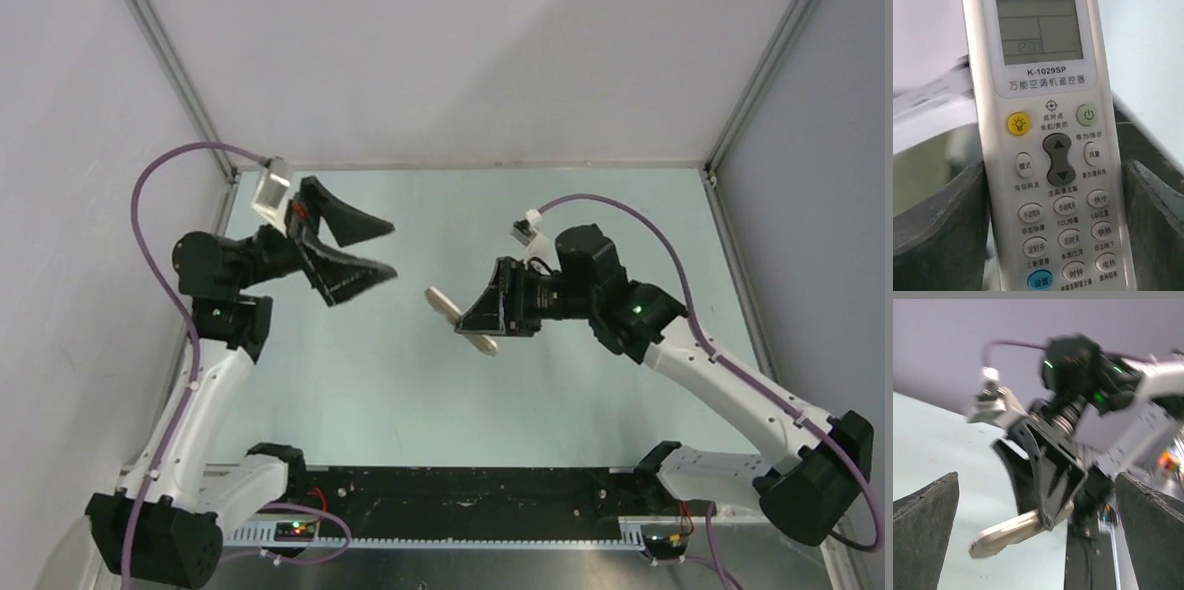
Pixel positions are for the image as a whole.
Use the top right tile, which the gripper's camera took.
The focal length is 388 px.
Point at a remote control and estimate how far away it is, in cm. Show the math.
Pixel: (1054, 139)
Endpoints: (983, 152), (1116, 134)
Size in the image = √((1116 − 983)² + (152 − 134)²) = 134 px
True size ≈ 4.8 cm
Distance = focal length × true size / size in the image = 388 × 4.8 / 134 = 13.9 cm
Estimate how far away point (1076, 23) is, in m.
0.139
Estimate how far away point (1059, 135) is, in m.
0.133
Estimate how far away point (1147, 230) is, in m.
0.109
